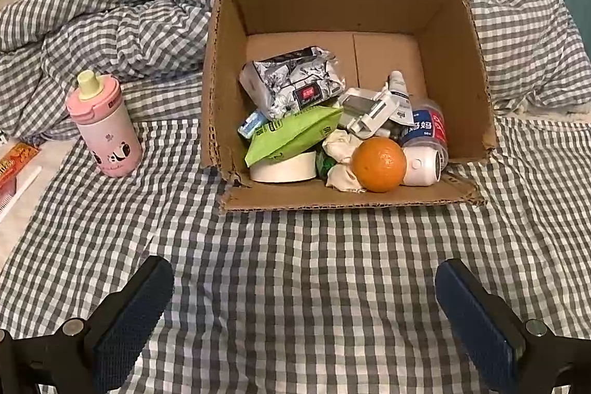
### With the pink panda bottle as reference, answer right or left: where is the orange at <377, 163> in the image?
right

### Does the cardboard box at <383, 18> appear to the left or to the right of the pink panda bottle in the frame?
right

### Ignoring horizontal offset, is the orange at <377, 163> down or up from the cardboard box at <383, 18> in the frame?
down

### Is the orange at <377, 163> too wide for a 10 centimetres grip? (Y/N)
N

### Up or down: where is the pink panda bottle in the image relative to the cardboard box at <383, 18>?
down

